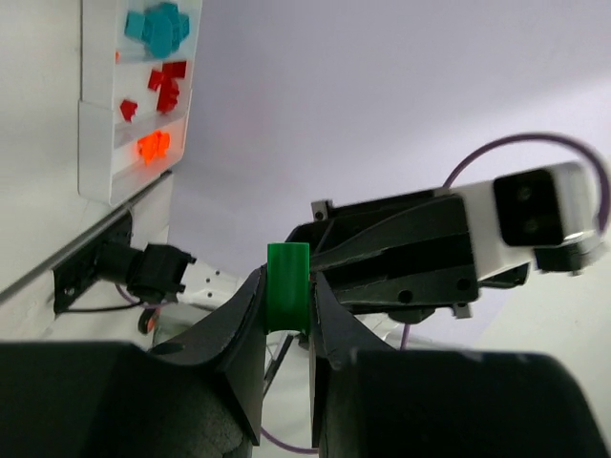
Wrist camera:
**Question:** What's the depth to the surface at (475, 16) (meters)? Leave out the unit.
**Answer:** 0.635

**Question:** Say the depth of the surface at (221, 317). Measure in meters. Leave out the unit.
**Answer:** 0.094

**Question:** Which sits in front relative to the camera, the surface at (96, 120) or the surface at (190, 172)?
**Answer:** surface at (96, 120)

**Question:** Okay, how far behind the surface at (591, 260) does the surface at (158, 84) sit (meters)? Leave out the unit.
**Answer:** 0.417

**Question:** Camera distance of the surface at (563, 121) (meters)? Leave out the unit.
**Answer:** 0.698

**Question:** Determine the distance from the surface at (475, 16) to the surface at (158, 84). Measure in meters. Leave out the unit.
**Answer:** 0.548

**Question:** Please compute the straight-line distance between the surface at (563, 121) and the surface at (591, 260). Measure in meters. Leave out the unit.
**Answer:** 0.657

